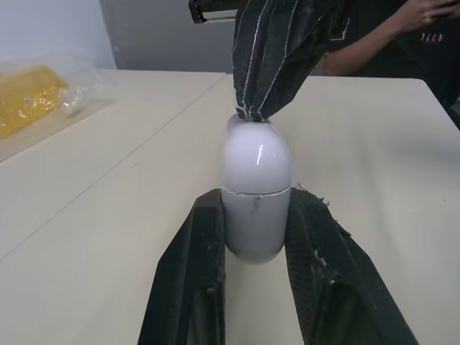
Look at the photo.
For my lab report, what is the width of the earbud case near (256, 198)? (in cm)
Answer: around 2.0 centimeters
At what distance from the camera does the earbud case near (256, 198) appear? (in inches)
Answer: around 2.9 inches
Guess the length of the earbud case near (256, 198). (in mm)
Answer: around 42 millimeters
